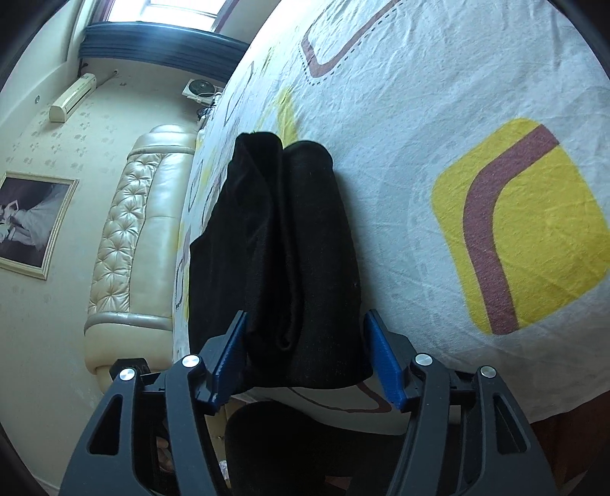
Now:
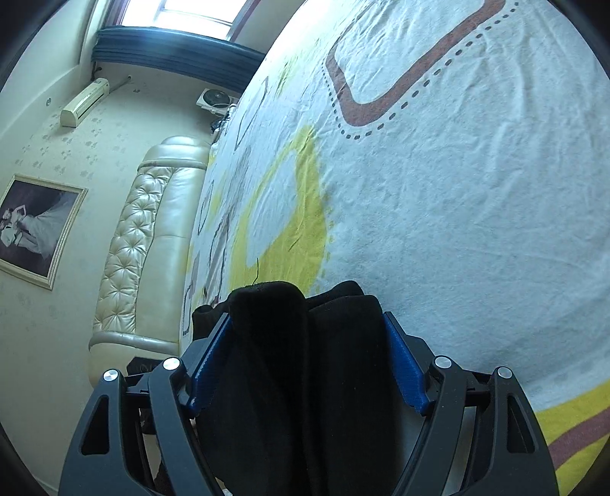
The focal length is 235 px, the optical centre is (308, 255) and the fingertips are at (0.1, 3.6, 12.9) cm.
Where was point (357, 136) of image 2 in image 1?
[318, 82]
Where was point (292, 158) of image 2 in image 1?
[275, 110]
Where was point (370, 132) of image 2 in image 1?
[326, 78]
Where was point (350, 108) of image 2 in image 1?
[315, 68]
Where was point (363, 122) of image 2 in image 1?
[322, 74]
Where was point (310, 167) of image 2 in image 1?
[288, 110]
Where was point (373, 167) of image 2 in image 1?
[326, 95]
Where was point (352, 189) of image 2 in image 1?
[314, 111]
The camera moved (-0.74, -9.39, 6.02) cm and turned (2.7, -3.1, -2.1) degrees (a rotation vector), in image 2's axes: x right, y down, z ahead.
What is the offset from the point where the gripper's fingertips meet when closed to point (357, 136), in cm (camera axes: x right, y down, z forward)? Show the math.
In image 1: (318, 82)
Lens distortion: too large to triangulate
Depth by eye ≈ 16.1 cm
Right of the camera ≈ 3.7 cm
Down from the camera ≈ -9.2 cm
Offset = (right, down, depth) - fingertips = (3.7, -9.2, 16.1) - (0.1, 3.6, 12.9) = (3.6, -12.8, 3.2) cm
Is that point where the fingertips would close? no
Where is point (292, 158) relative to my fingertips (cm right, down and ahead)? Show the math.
In image 1: (275, 110)
Lens distortion: too large to triangulate
Depth by eye ≈ 25.5 cm
Right of the camera ≈ -1.8 cm
Down from the camera ≈ -11.2 cm
Offset = (right, down, depth) - fingertips = (-1.8, -11.2, 25.5) - (0.1, 3.6, 12.9) = (-1.9, -14.8, 12.6) cm
Is that point where the fingertips would close? no
